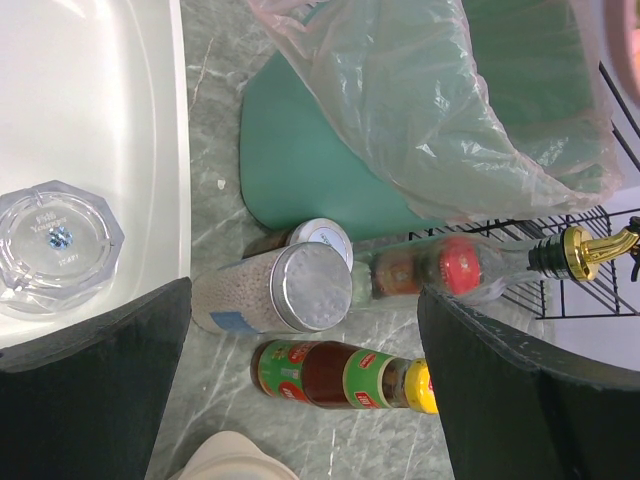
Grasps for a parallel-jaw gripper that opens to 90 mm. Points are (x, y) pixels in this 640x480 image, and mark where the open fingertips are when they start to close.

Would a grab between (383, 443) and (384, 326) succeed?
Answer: Yes

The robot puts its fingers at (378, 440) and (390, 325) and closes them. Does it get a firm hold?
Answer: Yes

